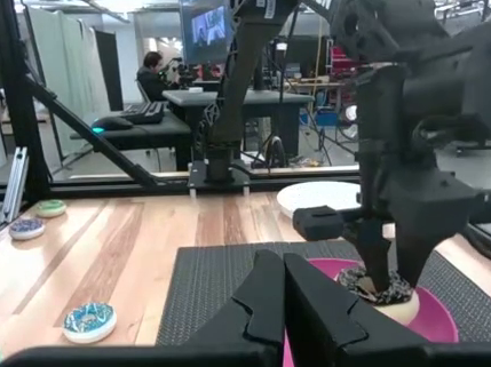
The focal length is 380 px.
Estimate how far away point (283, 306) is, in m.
0.076
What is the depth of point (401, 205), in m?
0.288
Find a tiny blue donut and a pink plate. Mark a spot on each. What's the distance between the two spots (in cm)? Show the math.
Tiny blue donut: pixel (90, 320), depth ≈ 35.5 cm
Pink plate: pixel (434, 325), depth ≈ 33.3 cm
Gap across the image ≈ 31.7 cm
Depth gap = 35.5 - 33.3 = 2.2 cm
Total distance = sqrt(gap across the image^2 + depth gap^2) = sqrt(31.7^2 + 2.2^2) = 31.8 cm
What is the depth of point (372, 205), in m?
0.325
